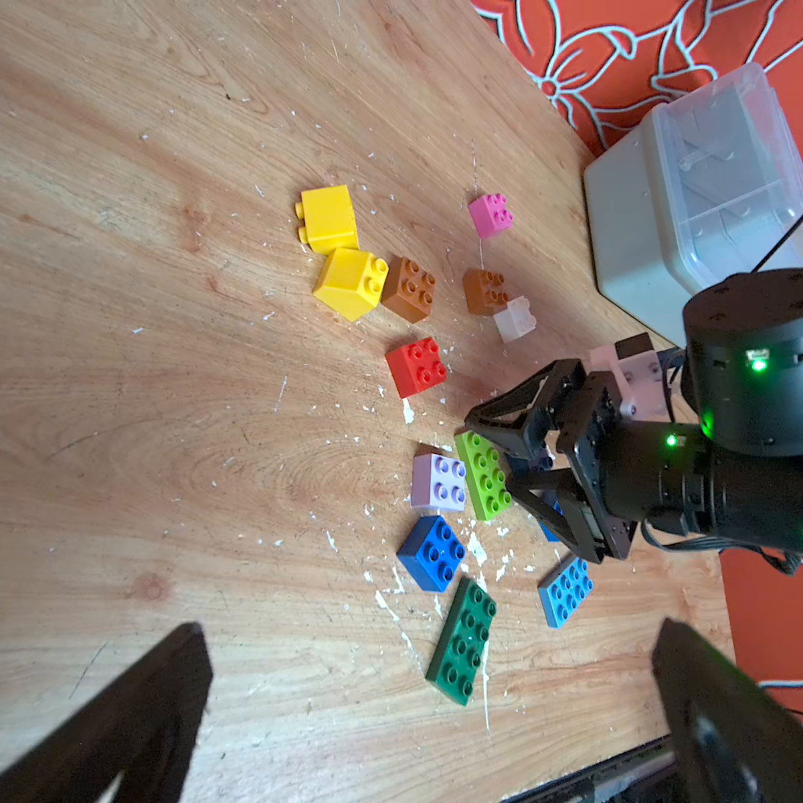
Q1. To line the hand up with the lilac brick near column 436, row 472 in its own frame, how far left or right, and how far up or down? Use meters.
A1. It's 0.007 m to the right and 0.098 m down.

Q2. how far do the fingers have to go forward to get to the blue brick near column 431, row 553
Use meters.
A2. About 0.147 m.

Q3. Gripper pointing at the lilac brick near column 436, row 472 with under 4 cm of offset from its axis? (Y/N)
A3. N

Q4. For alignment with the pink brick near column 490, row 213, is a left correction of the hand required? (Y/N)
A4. N

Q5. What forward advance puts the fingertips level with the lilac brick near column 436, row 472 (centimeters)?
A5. The lilac brick near column 436, row 472: 18.7 cm.

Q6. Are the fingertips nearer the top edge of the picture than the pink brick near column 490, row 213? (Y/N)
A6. N.

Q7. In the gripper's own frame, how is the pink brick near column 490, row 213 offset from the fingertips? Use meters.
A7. In the end effector's own frame, reaching the pink brick near column 490, row 213 takes a move of 0.059 m to the right, 0.036 m up and 0.378 m forward.

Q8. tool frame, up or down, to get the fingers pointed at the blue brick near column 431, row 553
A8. For pointing at the blue brick near column 431, row 553, the required vertical shift in gripper coordinates is down.

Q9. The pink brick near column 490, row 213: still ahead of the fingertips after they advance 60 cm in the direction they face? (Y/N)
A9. N

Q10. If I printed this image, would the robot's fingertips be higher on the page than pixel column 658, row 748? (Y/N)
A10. Y.

